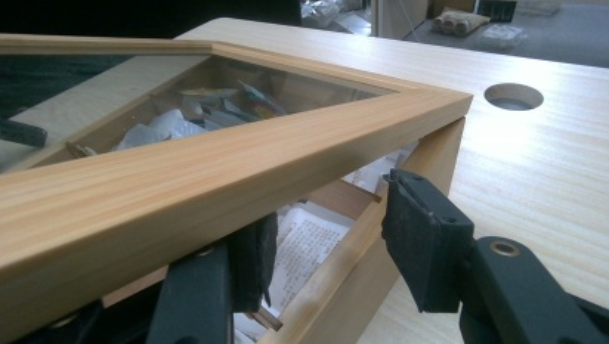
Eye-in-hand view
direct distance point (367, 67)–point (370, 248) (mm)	312
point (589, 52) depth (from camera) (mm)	1465
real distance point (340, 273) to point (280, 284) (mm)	45
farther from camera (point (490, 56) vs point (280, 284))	point (490, 56)
